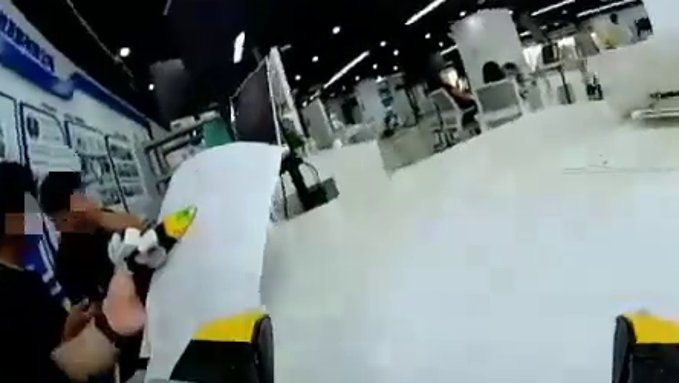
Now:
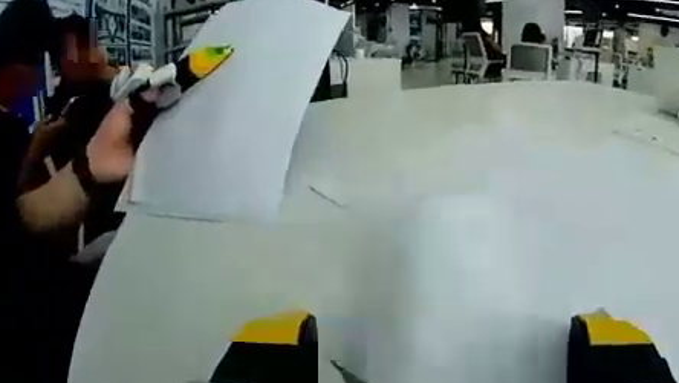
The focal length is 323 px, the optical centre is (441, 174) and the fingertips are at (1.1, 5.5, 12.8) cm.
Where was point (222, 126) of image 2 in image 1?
[203, 280]
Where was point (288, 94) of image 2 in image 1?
[247, 242]
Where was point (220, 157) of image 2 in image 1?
[207, 300]
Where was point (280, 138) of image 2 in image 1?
[249, 277]
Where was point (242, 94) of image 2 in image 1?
[211, 245]
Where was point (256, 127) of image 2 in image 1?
[229, 277]
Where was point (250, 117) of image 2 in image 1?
[222, 269]
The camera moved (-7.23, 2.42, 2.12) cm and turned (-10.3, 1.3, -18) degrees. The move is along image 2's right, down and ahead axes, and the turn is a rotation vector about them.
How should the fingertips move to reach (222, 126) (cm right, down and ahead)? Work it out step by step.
Match in image 1: (203, 280)
Lens distortion: too large to triangulate
Depth by eye ≈ 23.4 cm
Right of the camera ≈ -19.2 cm
Down from the camera ≈ -4.2 cm
From the fingertips = (right, down, depth) − fingertips = (-19.2, -4.2, 23.4) − (1.1, 5.5, 12.8) = (-20.3, -9.7, 10.6) cm
If I closed now, would that point be between the fingertips? no
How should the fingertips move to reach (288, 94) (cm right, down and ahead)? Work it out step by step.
Match in image 1: (247, 242)
Lens distortion: too large to triangulate
Depth by eye ≈ 26.0 cm
Right of the camera ≈ -13.7 cm
Down from the camera ≈ -7.2 cm
From the fingertips = (right, down, depth) − fingertips = (-13.7, -7.2, 26.0) − (1.1, 5.5, 12.8) = (-14.8, -12.7, 13.2) cm
If I closed now, would that point be between the fingertips? no
